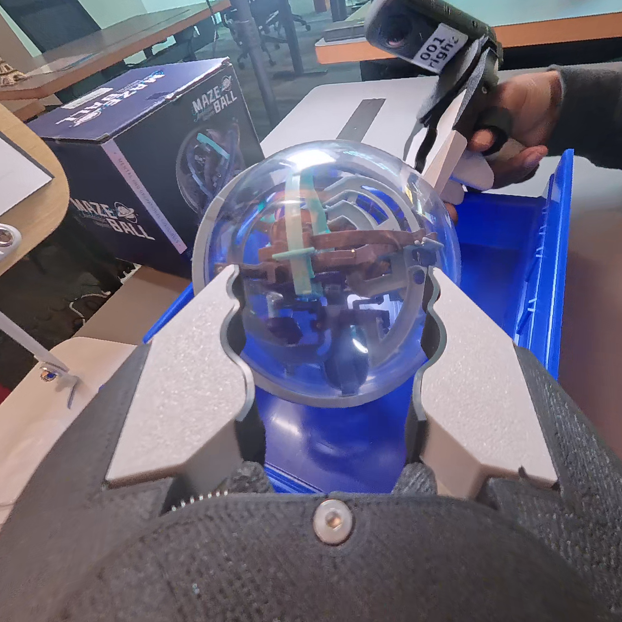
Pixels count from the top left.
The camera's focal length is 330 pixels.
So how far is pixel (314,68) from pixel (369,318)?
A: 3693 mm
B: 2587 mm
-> A
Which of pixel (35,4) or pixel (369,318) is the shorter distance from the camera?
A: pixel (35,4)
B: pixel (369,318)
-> B
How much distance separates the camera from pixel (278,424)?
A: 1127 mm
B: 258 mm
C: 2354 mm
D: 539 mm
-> B
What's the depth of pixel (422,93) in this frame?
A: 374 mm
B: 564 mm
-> B
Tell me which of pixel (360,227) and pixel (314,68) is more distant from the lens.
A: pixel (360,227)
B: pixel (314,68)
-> B
